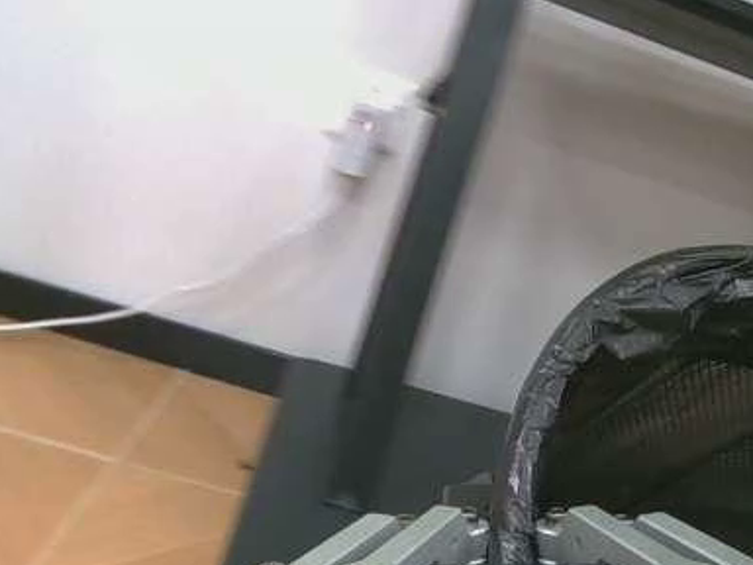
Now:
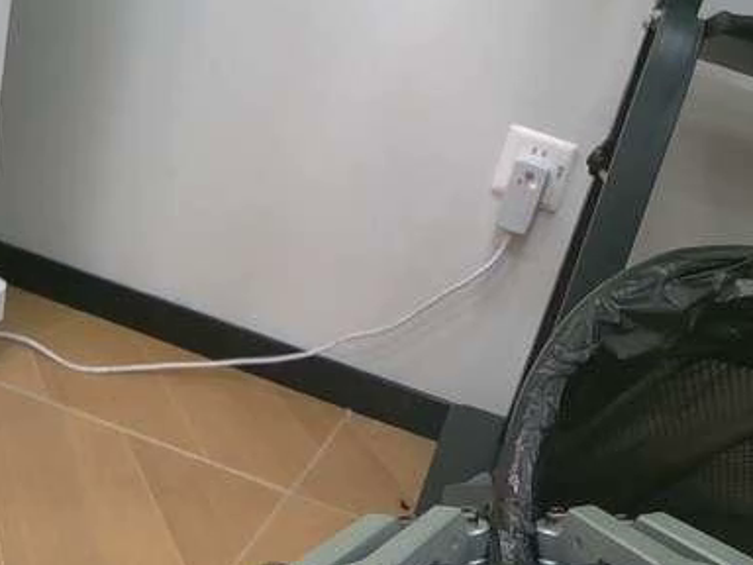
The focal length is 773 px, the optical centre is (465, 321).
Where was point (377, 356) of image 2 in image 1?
[210, 310]
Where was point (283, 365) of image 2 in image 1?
[104, 325]
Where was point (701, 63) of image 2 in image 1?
[533, 0]
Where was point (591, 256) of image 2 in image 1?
[425, 192]
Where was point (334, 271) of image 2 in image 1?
[156, 221]
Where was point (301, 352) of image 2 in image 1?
[123, 309]
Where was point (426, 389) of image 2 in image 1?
[265, 343]
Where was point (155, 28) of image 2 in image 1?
out of view
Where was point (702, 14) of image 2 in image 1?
out of view
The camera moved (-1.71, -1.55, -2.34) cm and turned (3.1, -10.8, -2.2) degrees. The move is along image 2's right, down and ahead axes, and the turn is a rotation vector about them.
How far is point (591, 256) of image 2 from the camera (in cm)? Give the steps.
Match in image 1: (425, 192)
Lens distortion: small
Without the rotation = (425, 192) rotated by (-3.1, 10.8, 2.2) degrees = (575, 235)
Disparity in y = 235 - 256 = -21 px
Pixels from centre = 235 - 321 = -86 px
Depth = (focal length · move down - pixels from centre · move ahead) / disparity = (773 · (-1.55) - (-86) · (-2.34)) / (-21) = (-1198.15 - 201.24) / (-21) = -1399.39 / (-21) = 66.6 cm
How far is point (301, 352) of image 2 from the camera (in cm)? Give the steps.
Match in image 1: (123, 309)
Lens distortion: small
Without the rotation = (123, 309) rotated by (-3.1, 10.8, 2.2) degrees = (285, 341)
Disparity in x = 285 - 301 = -16 px
Pixels from centre = 285 - 465 = -180 px
Depth = (focal length · move right - pixels from centre · move ahead) / disparity = (773 · (-1.71) - (-180) · (-2.34)) / (-16) = (-1321.83 - 421.2) / (-16) = -1743.03 / (-16) = 108.9 cm
